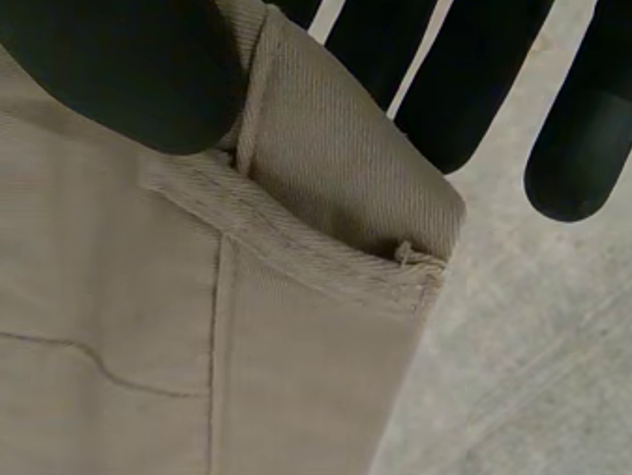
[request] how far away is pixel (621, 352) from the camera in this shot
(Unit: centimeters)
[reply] about 60.7 cm
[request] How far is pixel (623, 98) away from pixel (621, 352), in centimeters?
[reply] about 53.0 cm
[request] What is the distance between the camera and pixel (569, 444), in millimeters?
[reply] about 611 mm
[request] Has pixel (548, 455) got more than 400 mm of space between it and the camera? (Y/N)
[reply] Y
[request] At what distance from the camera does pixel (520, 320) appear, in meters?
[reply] about 0.657 m
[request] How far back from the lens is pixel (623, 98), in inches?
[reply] about 5.1 in
